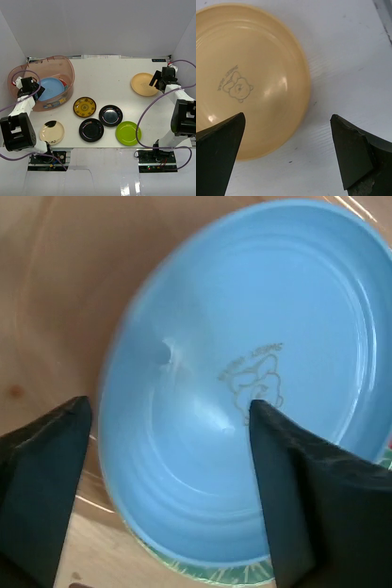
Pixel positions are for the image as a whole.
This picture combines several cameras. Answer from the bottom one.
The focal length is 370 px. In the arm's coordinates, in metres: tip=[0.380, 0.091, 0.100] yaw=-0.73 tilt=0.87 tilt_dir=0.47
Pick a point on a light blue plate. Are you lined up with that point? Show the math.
Light blue plate: at (264, 362)
Spot straight below the gripper: (137, 390)
Offset right in the picture ≈ 0.079 m
Offset up in the picture ≈ 0.011 m
Picture right, in the arm's axes = (cos(yaw), sin(yaw)) = (cos(-0.73), sin(-0.73)) = (0.745, -0.667)
Picture up, in the arm's axes = (-sin(yaw), cos(yaw)) = (0.667, 0.745)
Move = offset right × picture right + offset up × picture up = 0.079 × (0.745, -0.667) + 0.011 × (0.667, 0.745) = (0.066, -0.044) m
Target = tip + move = (0.380, 0.091) + (0.066, -0.044) = (0.446, 0.047) m
Distance to move = √(0.066² + (-0.044)²) = 0.079 m
Lined up (within 0.02 m)? 0.079 ≥ 0.02, so no
